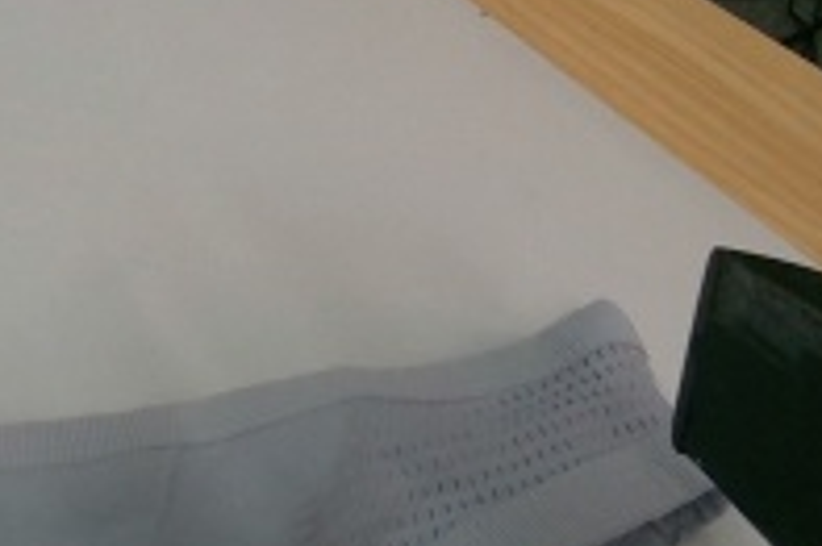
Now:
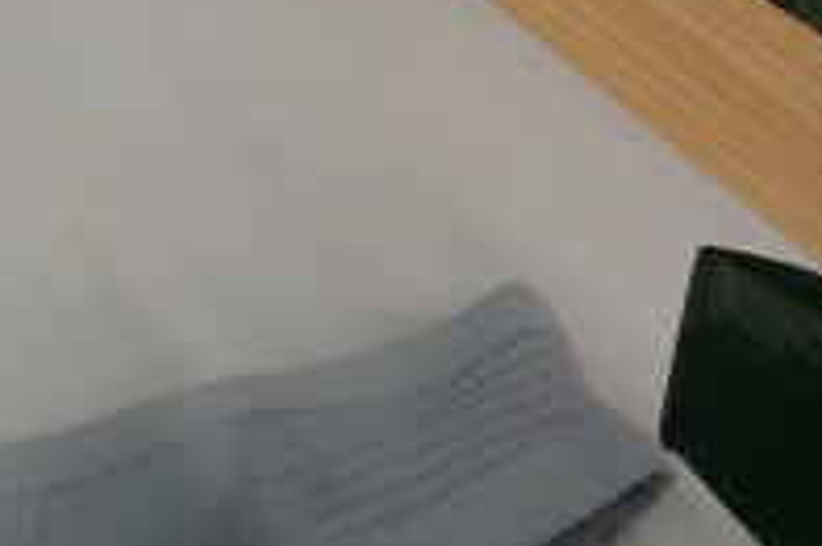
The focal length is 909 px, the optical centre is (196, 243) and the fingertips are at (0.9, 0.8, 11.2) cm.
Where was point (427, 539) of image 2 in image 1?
[512, 523]
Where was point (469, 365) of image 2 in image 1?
[560, 372]
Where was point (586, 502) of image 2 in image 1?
[667, 498]
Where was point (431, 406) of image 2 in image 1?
[524, 405]
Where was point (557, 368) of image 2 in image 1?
[640, 380]
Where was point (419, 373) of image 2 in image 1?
[513, 376]
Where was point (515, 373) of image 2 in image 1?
[602, 380]
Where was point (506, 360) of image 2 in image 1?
[595, 369]
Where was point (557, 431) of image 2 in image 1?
[639, 435]
